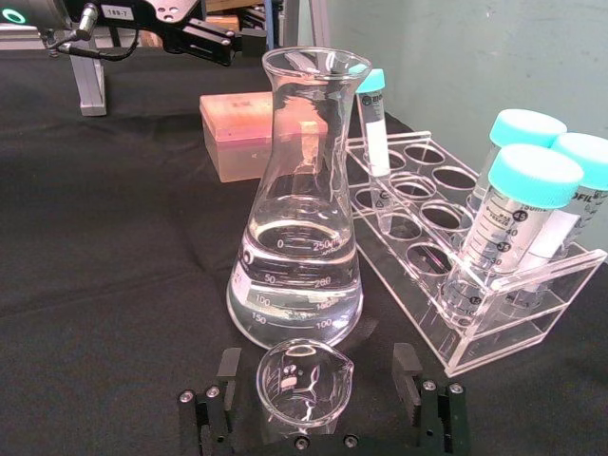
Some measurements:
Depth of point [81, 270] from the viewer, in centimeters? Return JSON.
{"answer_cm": 25}

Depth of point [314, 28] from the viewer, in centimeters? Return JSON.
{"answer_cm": 51}

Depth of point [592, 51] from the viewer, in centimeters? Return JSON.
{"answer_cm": 59}

